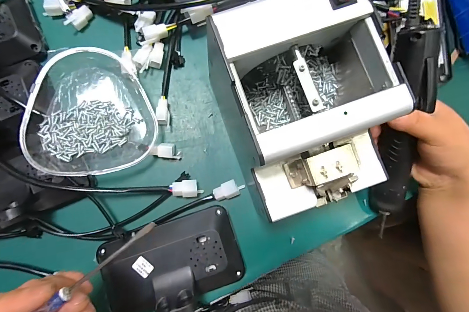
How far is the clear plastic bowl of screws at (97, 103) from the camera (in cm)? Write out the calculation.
Endpoints: (19, 128), (159, 128)
True size ≈ 16.3 cm
Apparent size = 159 - 19 = 140 px
Focal length ≈ 260 px
Depth = focal length · true size / apparent size = 260 · 16.3 / 140 = 30.3 cm
